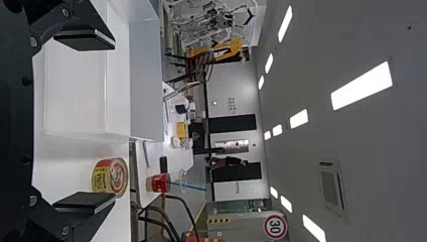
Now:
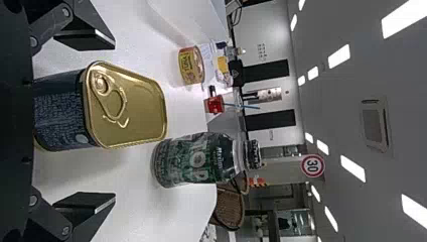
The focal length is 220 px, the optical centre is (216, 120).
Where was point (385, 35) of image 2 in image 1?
[334, 108]
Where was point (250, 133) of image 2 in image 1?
[215, 185]
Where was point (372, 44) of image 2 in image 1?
[325, 113]
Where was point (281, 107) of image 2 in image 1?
[248, 159]
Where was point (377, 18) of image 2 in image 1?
[328, 91]
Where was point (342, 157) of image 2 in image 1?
[304, 217]
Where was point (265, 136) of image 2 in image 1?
[231, 188]
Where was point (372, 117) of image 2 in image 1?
[328, 179]
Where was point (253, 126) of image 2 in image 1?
[219, 177]
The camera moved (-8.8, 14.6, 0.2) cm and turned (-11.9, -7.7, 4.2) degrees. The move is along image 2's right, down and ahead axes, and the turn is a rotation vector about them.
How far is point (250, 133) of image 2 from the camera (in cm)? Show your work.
Match in image 1: (215, 185)
Lens distortion: small
Without the rotation = (215, 185) rotated by (11.9, 7.7, -4.2) degrees = (247, 137)
Parallax in y = 137 - 133 = 4 px, too small to triangulate
Depth: about 960.0 cm
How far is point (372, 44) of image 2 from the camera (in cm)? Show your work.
Match in image 1: (325, 113)
Lens distortion: small
Without the rotation = (325, 113) rotated by (11.9, 7.7, -4.2) degrees = (367, 53)
Parallax in y = 53 - 44 = 9 px, too small to triangulate
Depth: about 332.1 cm
